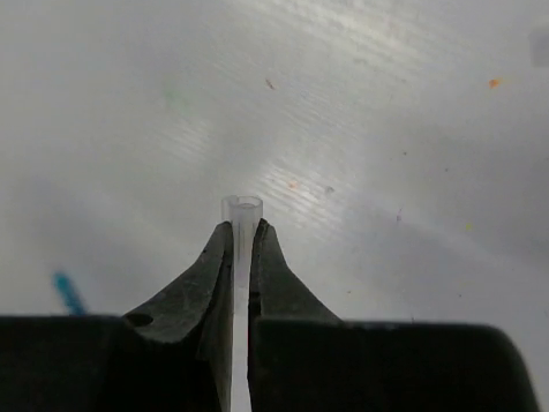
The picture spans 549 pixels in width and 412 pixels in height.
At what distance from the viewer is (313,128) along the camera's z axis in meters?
0.238

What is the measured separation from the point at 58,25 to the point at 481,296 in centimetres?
29.9

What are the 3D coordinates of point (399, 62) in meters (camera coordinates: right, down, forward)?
(0.060, -0.068, 0.214)

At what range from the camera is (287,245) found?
257mm

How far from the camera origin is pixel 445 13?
0.202 metres

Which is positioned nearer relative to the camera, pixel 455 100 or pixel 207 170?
pixel 455 100

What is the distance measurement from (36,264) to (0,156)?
0.087 meters

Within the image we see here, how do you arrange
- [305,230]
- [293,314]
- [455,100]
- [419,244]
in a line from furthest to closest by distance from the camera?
[305,230]
[419,244]
[455,100]
[293,314]

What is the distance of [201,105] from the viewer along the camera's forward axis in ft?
0.854

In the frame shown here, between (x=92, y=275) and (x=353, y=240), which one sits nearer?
(x=353, y=240)

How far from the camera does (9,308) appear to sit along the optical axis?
366 mm

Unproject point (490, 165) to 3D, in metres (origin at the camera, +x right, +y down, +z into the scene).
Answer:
(0.099, -0.019, 0.209)

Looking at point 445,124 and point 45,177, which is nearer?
point 445,124

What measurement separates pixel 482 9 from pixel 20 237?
1.120ft

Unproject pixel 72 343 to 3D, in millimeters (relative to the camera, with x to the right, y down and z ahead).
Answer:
(-15, 10, 34)

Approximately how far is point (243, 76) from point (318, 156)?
0.061 m

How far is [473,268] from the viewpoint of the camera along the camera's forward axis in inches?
8.74

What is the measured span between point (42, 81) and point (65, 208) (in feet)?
0.295

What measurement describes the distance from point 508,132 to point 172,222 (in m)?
0.193

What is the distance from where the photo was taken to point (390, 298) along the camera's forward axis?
241 millimetres

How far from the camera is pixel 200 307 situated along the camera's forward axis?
0.271ft

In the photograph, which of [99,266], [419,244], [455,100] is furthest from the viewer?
[99,266]

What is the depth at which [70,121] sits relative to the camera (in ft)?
0.989
